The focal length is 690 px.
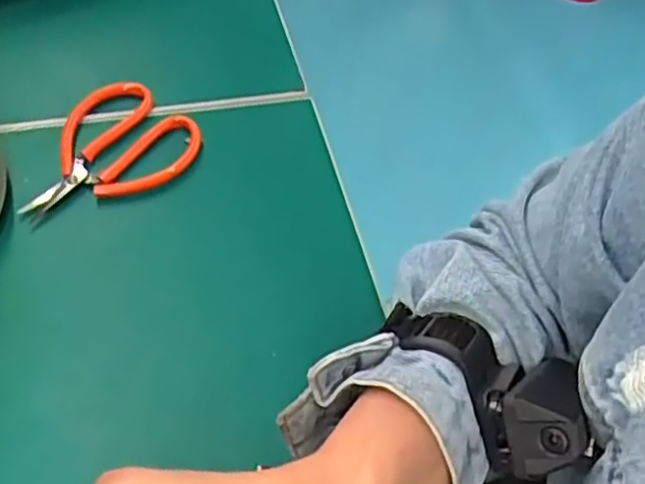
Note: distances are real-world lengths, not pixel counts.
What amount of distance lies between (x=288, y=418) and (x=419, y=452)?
0.063 metres

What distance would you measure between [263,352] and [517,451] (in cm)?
15.5

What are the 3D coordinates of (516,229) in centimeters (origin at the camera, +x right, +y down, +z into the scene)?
(9.8, -0.6, 34.9)

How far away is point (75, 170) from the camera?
403 mm

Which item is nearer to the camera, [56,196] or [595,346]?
[595,346]

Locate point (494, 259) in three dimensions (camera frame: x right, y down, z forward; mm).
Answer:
(86, 9, 349)

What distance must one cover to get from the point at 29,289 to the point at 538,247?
26.4 centimetres

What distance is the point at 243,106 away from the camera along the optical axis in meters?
0.454

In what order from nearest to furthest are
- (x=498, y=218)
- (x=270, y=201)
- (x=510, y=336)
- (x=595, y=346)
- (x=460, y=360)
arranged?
(x=595, y=346) < (x=460, y=360) < (x=510, y=336) < (x=498, y=218) < (x=270, y=201)

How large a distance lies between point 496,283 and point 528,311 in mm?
20

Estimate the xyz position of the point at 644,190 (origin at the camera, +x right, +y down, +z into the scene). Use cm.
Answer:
(11.3, -1.8, 24.5)

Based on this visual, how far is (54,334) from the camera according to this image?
0.355 meters

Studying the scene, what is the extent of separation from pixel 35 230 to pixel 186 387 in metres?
0.123

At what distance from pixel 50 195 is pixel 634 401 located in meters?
0.317

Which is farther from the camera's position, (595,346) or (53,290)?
(53,290)

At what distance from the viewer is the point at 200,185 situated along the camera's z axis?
0.414 meters

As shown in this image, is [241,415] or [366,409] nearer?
[366,409]

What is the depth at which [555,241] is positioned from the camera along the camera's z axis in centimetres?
31.3

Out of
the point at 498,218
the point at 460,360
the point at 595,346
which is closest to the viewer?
the point at 595,346

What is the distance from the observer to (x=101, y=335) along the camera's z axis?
0.365m

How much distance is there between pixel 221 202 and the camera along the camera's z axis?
0.411m

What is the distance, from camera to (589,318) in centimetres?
30.3

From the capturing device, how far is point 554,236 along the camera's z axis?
0.315 metres
